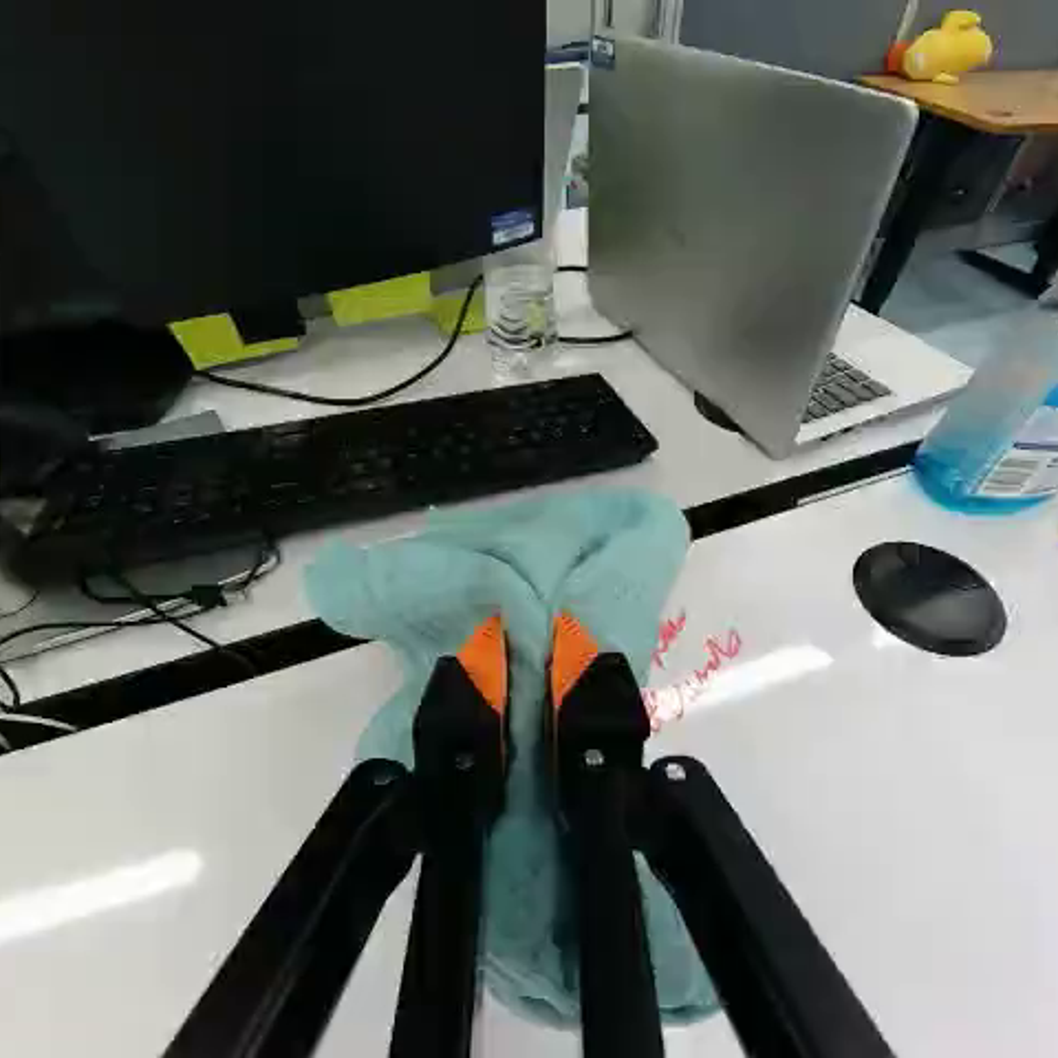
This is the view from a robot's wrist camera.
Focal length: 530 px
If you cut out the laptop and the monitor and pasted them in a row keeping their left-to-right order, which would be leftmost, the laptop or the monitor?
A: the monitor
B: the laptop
A: the monitor
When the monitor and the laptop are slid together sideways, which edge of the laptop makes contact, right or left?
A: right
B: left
B: left
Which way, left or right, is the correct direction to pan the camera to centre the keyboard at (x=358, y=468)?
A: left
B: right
A: left
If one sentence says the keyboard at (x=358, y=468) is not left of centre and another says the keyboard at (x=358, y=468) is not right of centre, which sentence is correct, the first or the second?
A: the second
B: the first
A: the second
